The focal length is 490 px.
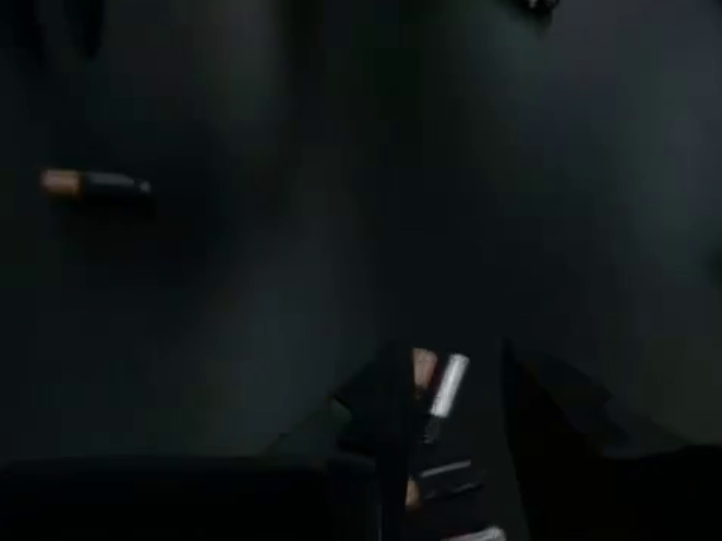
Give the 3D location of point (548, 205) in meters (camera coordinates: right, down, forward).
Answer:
(0.114, -0.040, 0.290)

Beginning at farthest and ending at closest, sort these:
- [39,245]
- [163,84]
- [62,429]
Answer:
[163,84], [39,245], [62,429]

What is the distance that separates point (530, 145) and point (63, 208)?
0.274 meters

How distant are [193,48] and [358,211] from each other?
0.538 ft

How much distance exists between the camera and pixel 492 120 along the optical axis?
31.9cm

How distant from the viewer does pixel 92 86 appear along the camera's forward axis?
1.019 feet

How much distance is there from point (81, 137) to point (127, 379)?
14.9 centimetres

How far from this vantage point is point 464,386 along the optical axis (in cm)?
23.7

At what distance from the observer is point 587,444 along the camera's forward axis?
59 mm

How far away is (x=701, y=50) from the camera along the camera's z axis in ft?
1.209

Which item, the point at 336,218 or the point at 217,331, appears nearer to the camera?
the point at 217,331

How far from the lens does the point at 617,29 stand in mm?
372

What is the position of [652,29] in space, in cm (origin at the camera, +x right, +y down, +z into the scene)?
(23.6, -19.6, 37.6)

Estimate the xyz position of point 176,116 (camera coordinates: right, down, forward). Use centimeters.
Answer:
(-11.0, -9.3, 30.4)

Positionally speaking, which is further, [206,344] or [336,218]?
[336,218]

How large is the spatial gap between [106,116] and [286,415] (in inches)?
8.22

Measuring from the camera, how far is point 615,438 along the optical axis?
0.197 ft

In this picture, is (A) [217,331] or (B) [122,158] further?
(B) [122,158]

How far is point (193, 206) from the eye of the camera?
27.5cm

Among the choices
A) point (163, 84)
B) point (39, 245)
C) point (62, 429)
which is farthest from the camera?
point (163, 84)

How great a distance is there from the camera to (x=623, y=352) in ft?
0.818

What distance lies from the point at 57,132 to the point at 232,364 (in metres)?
0.175

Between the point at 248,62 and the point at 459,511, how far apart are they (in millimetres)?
294
